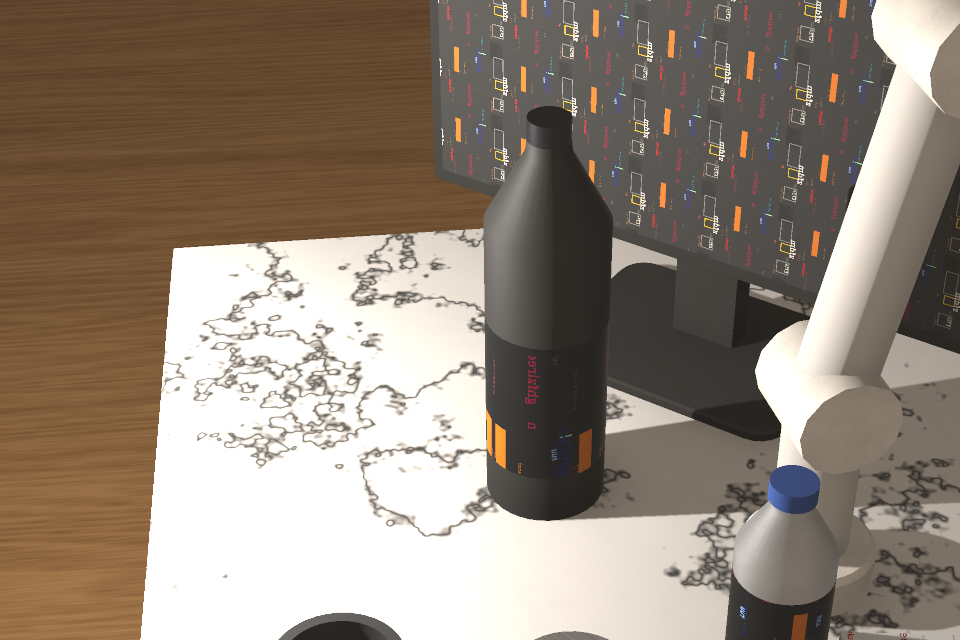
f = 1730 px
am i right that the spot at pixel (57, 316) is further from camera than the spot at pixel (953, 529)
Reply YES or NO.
YES
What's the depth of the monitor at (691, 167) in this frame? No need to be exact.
About 1.3 meters
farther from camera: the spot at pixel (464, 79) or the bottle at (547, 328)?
The spot at pixel (464, 79)
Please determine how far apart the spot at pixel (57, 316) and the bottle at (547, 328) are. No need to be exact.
About 1.5 meters
